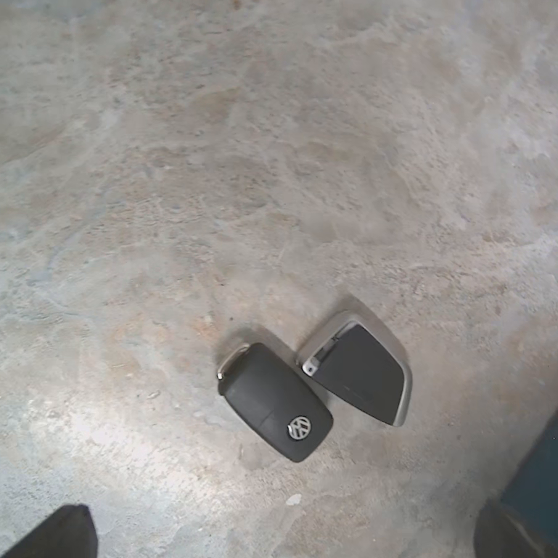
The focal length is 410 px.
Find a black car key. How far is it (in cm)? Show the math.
Location: (264, 388)
Edge pixels: (230, 356), (319, 445)
Size in the image = sqrt((319 - 230)^2 + (445 - 356)^2) = 126 px
Real size: about 6.4 cm
Distance = focal length * real size / size in the image = 410 * 6.4 / 126 = 20.8 cm
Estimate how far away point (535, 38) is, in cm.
23.4
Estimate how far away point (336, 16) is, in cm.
19.6
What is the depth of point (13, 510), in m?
0.187
